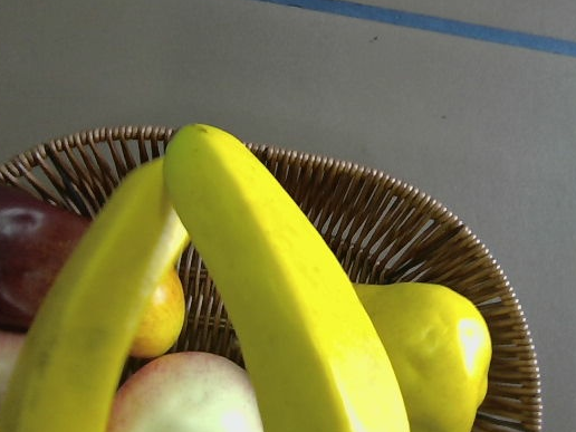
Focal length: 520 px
How far away from the viewer does point column 560, row 49 sit (mm)? Answer in JSON.
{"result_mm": 327}
Is it the case that point column 354, row 323 is closer to the camera than point column 439, row 425? Answer in JSON.
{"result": true}
Say which is nearer to the lens: point column 228, row 430 or point column 452, row 190. Answer in JSON.
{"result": "point column 228, row 430"}
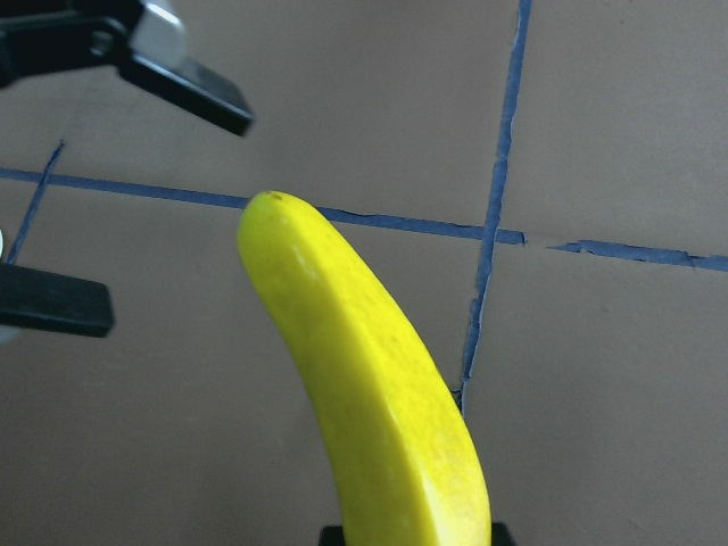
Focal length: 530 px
How far away from the viewer does point column 317, row 203 sit (mm)? Answer in JSON.
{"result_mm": 411}
Is it the case that point column 46, row 90 is closer to the camera than point column 602, row 314? Answer in JSON.
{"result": false}
Say which is nearer to the lens: point column 579, row 116 or point column 349, row 394. Answer in JSON.
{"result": "point column 349, row 394"}
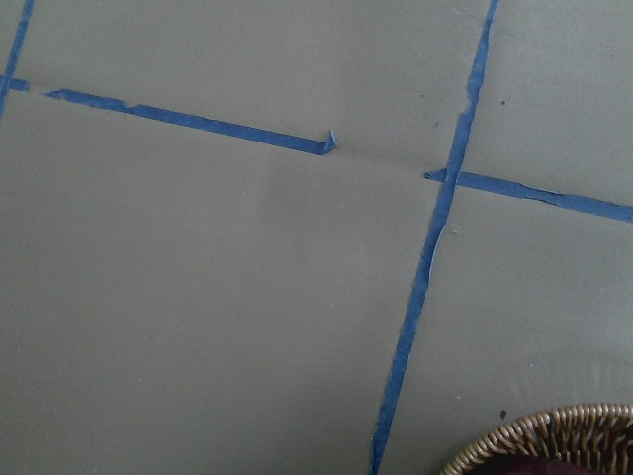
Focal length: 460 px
How far away from the viewer does point column 593, row 293 sit (mm)? Answer in JSON.
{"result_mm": 294}
Is it the case that point column 419, row 306 is closer to the camera than point column 44, row 88? Answer in JSON.
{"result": true}
Say which is nearer to the lens: point column 155, row 366 or point column 564, row 97. Answer in JSON.
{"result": "point column 564, row 97"}
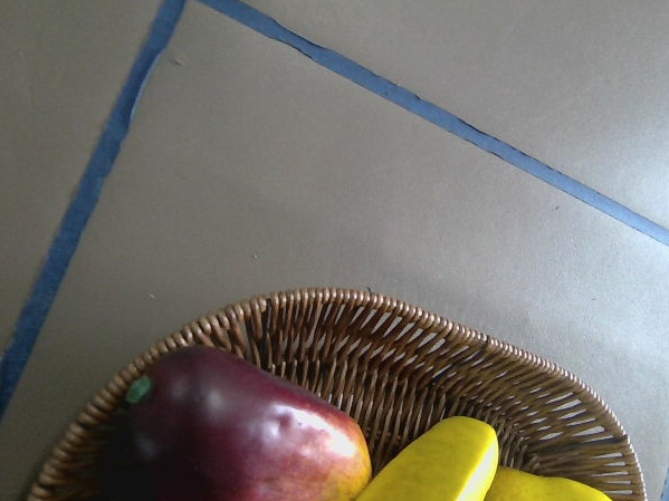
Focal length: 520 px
How far away from the viewer does point column 145, row 192 sit (mm)? Answer in JSON.
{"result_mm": 242}
Is it the case that point column 369, row 379 is closer to the camera than point column 156, row 444? Answer in JSON.
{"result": false}
